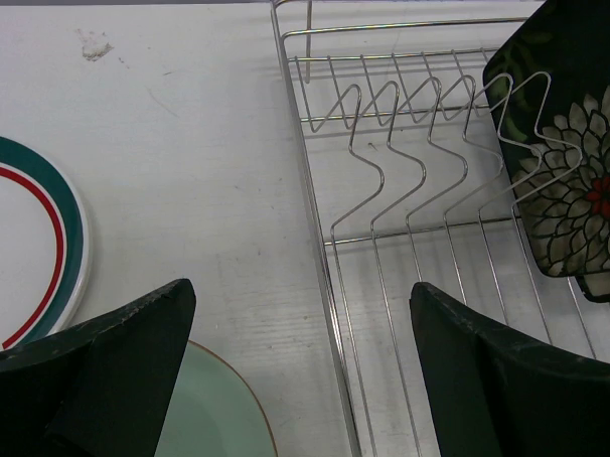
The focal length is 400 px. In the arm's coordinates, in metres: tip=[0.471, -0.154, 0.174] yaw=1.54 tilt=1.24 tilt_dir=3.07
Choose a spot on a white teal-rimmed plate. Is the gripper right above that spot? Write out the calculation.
White teal-rimmed plate: pixel (43, 218)
Spot straight below the gripper: (281, 339)
Gap right in the image ≈ -0.181 m
Gap up in the image ≈ 0.082 m
Image right, in the arm's axes = (cos(yaw), sin(yaw)) = (cos(1.54), sin(1.54)) = (0.031, 1.000)
Image up, in the arm's axes = (-sin(yaw), cos(yaw)) = (-1.000, 0.031)
Move = gap right × image right + gap up × image up = -0.181 × (0.031, 1.000) + 0.082 × (-1.000, 0.031) = (-0.088, -0.178) m
Goal = tip + move = (0.471, -0.154) + (-0.088, -0.178) = (0.383, -0.332) m
Length of the move = √((-0.088)² + (-0.178)²) = 0.199 m
Lined up (within 0.02 m)? 0.199 ≥ 0.02, so no
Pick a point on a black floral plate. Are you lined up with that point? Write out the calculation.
Black floral plate: pixel (585, 220)
Spot straight below the gripper: (281, 339)
Gap right in the image ≈ 0.210 m
Gap up in the image ≈ 0.078 m
Image right, in the arm's axes = (cos(yaw), sin(yaw)) = (cos(1.54), sin(1.54)) = (0.031, 1.000)
Image up, in the arm's axes = (-sin(yaw), cos(yaw)) = (-1.000, 0.031)
Move = gap right × image right + gap up × image up = 0.210 × (0.031, 1.000) + 0.078 × (-1.000, 0.031) = (-0.071, 0.212) m
Goal = tip + move = (0.471, -0.154) + (-0.071, 0.212) = (0.400, 0.058) m
Length of the move = √((-0.071)² + 0.212²) = 0.224 m
Lined up (within 0.02 m)? 0.224 ≥ 0.02, so no
